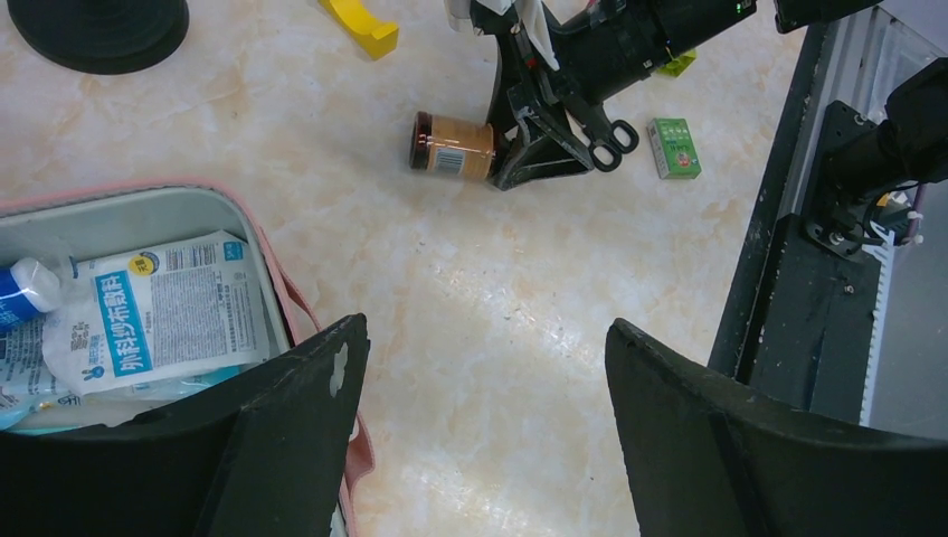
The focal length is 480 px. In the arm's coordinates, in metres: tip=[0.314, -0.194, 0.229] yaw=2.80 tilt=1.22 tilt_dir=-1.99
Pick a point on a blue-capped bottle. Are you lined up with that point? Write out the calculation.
Blue-capped bottle: pixel (22, 285)
Spot straight below the gripper: (415, 392)
Offset right in the image ≈ -0.211 m
Offset up in the image ≈ 0.042 m
Image right, in the arm's axes = (cos(yaw), sin(yaw)) = (cos(2.80), sin(2.80)) = (-0.942, 0.335)
Image up, in the arm's axes = (-sin(yaw), cos(yaw)) = (-0.335, -0.942)
Move = offset right * image right + offset up * image up = -0.211 * (-0.942, 0.335) + 0.042 * (-0.335, -0.942) = (0.185, -0.110) m
Target = tip + move = (0.314, -0.194) + (0.185, -0.110) = (0.499, -0.304) m
Length of the move = sqrt(0.185^2 + (-0.110)^2) = 0.215 m
Lined up (within 0.02 m)? 0.215 >= 0.02, so no
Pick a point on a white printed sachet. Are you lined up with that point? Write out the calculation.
White printed sachet: pixel (169, 309)
Spot straight below the gripper: (415, 392)
Offset right in the image ≈ -0.152 m
Offset up in the image ≈ 0.040 m
Image right, in the arm's axes = (cos(yaw), sin(yaw)) = (cos(2.80), sin(2.80)) = (-0.942, 0.335)
Image up, in the arm's axes = (-sin(yaw), cos(yaw)) = (-0.335, -0.942)
Move = offset right * image right + offset up * image up = -0.152 * (-0.942, 0.335) + 0.040 * (-0.335, -0.942) = (0.130, -0.089) m
Target = tip + move = (0.314, -0.194) + (0.130, -0.089) = (0.444, -0.283) m
Length of the move = sqrt(0.130^2 + (-0.089)^2) = 0.158 m
Lined up (within 0.02 m)? 0.158 >= 0.02, so no
